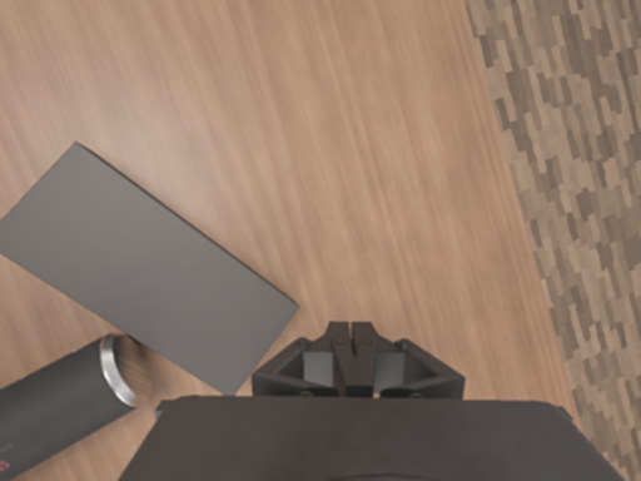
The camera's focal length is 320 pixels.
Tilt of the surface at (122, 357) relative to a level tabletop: 90°
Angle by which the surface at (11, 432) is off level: 8°
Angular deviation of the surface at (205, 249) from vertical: 89°
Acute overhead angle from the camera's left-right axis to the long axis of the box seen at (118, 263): 38°
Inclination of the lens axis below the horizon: 76°
